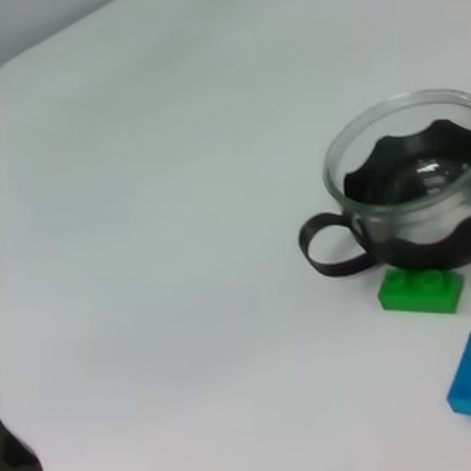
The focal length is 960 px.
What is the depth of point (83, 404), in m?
0.47
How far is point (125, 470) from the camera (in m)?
0.43
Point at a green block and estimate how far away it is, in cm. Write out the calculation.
Location: (406, 291)
Endpoints: (380, 289), (460, 292)
Span in the image = sqrt((460 - 380)^2 + (292 - 289)^2) = 80 px
True span: about 3.2 cm
Distance = focal length * true span / span in the image = 960 * 3.2 / 80 = 38.4 cm
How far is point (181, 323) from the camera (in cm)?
47.6
